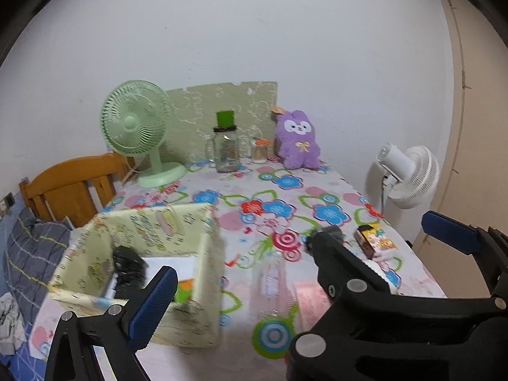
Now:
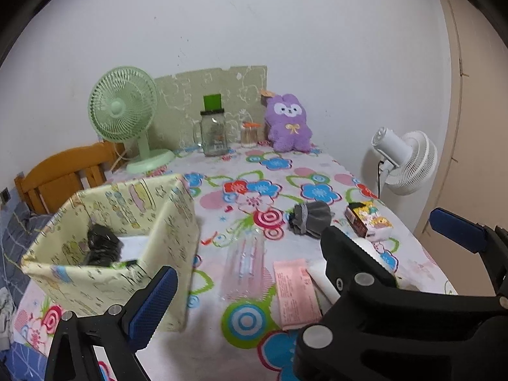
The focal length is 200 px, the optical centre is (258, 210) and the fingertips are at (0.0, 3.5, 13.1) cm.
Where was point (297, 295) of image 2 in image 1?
[317, 312]
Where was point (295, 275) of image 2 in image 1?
[314, 295]
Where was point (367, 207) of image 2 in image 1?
[375, 230]
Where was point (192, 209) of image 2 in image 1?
[219, 235]
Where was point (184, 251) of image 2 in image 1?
[218, 277]
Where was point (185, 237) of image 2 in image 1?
[218, 264]
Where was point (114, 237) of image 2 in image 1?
[138, 258]
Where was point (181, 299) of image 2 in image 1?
[215, 319]
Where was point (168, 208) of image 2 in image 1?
[207, 241]
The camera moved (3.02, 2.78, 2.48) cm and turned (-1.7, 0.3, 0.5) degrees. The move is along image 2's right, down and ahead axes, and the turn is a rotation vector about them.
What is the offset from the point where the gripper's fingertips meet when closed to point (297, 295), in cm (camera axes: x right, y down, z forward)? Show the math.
In image 1: (317, 312)
Lens distortion: too large to triangulate
Depth by eye ≈ 18.9 cm
Right of the camera ≈ 4.0 cm
Down from the camera ≈ 8.6 cm
From the fingertips = (right, down, depth) - fingertips = (4.0, 8.6, 18.9) - (0.0, 3.5, 13.1) = (4.0, 5.1, 5.8) cm
Between the fingers? no
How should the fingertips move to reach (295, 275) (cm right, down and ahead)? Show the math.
In image 1: (314, 295)
Lens distortion: too large to triangulate
Depth by eye ≈ 21.0 cm
Right of the camera ≈ 4.1 cm
Down from the camera ≈ 7.1 cm
From the fingertips = (right, down, depth) - fingertips = (4.1, 7.1, 21.0) - (0.0, 3.5, 13.1) = (4.1, 3.6, 7.9) cm
Between the fingers? no
